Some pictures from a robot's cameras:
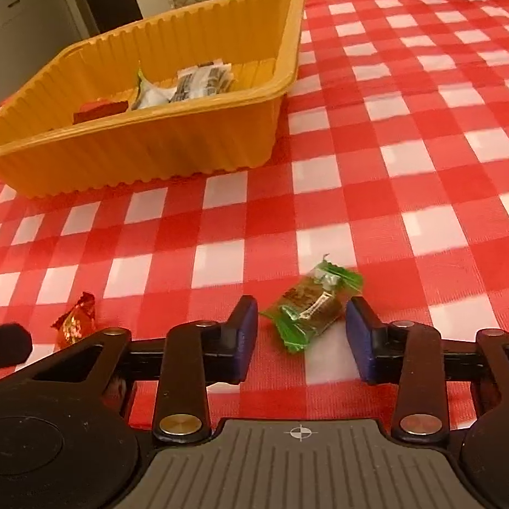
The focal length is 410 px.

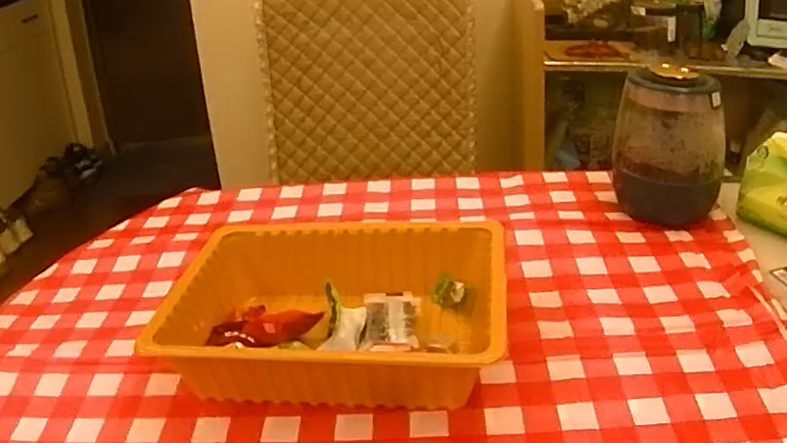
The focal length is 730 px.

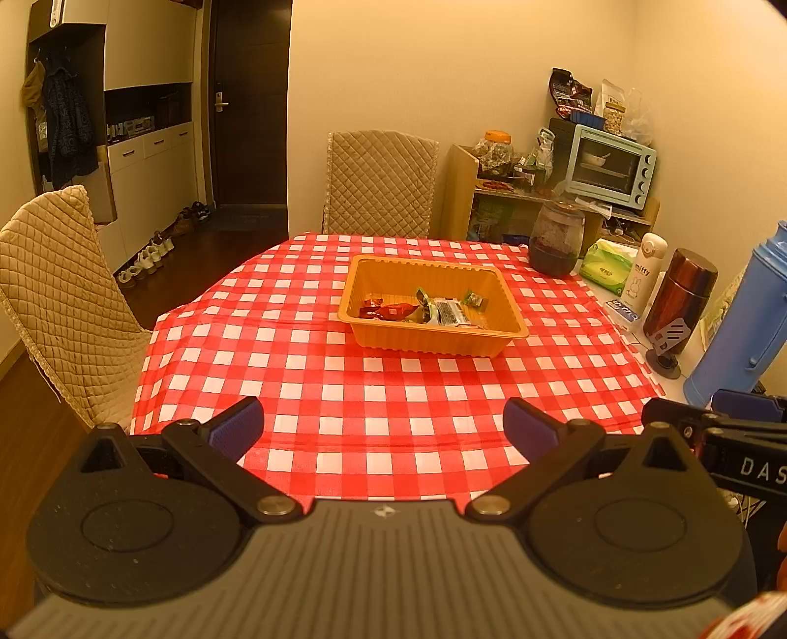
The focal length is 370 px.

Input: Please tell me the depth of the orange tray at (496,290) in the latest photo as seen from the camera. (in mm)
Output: 632 millimetres
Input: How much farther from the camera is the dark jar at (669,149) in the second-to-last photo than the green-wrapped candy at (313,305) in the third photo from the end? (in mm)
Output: 562 millimetres
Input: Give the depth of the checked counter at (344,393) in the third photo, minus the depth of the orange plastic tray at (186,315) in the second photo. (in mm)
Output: -124 millimetres
